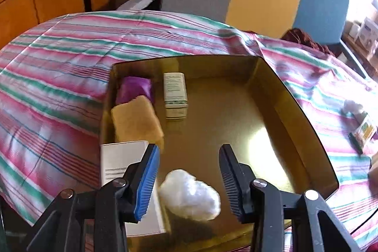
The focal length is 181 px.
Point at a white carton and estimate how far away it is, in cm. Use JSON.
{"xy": [122, 160], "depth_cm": 16.0}
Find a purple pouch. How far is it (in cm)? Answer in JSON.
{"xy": [134, 89], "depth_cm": 26.1}
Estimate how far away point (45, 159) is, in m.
0.188
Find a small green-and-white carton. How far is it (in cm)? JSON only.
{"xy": [175, 95], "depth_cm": 25.7}
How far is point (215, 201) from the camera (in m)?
0.151
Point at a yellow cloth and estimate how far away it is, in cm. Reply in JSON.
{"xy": [136, 120], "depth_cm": 21.6}
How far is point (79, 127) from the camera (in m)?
0.237
